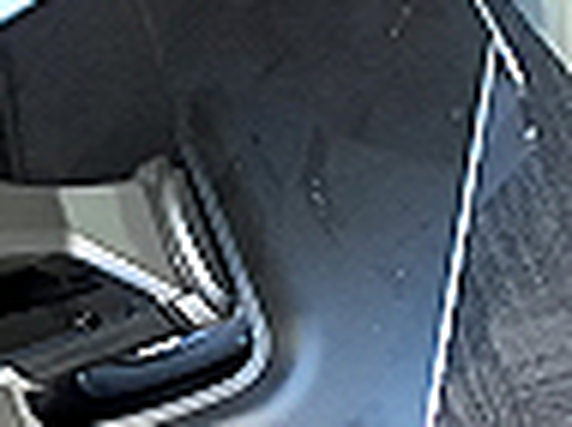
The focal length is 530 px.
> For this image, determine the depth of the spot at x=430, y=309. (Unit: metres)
0.379
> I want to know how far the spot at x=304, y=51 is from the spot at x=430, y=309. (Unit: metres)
0.214
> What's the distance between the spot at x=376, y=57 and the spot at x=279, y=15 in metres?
0.085
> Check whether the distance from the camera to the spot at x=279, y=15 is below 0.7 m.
Yes.
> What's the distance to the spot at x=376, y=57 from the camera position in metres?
0.409
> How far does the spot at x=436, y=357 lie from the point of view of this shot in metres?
0.373
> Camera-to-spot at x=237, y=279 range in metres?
0.374
